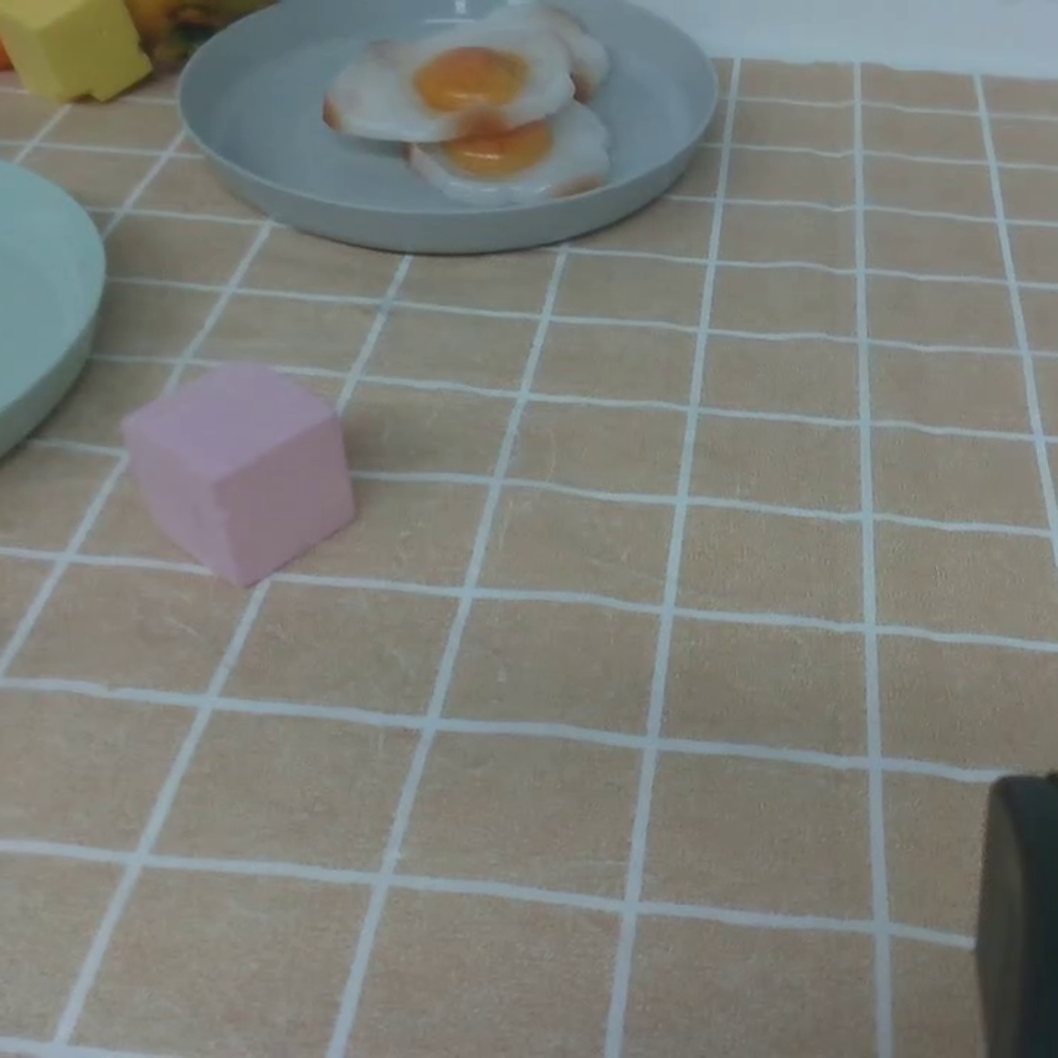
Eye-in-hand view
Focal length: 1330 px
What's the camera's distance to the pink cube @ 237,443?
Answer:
The pink cube @ 237,443 sits about 0.300 meters away.
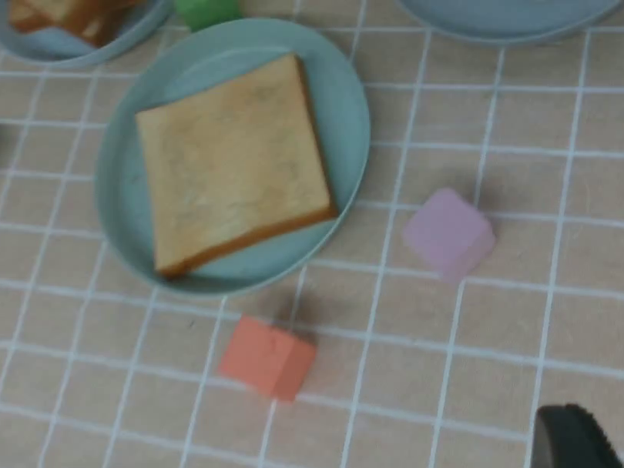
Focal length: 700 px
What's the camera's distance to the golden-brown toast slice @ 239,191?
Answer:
The golden-brown toast slice @ 239,191 sits about 0.429 meters away.
